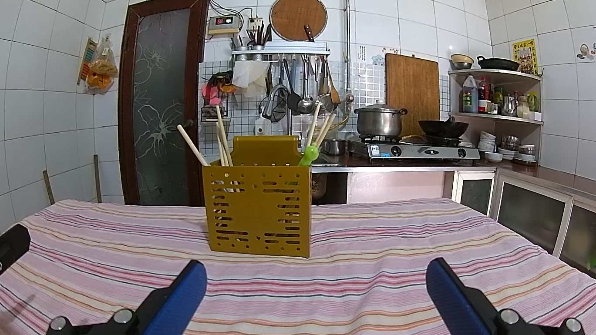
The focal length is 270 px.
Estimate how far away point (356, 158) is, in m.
1.39
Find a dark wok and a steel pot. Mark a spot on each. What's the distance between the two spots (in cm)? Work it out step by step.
Dark wok: at (441, 127), depth ≈ 137.8 cm
Steel pot: at (380, 120), depth ≈ 130.8 cm
Difference in the image plane ≈ 38.5 cm
Depth difference = 137.8 − 130.8 = 7.0 cm
Total distance = √(difference in the image plane² + depth difference²) = √(38.5² + 7.0²) = 39.1 cm
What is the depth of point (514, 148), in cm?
155.3
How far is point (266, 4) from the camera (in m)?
1.46
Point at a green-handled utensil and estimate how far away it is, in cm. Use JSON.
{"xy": [309, 155], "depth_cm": 34.3}
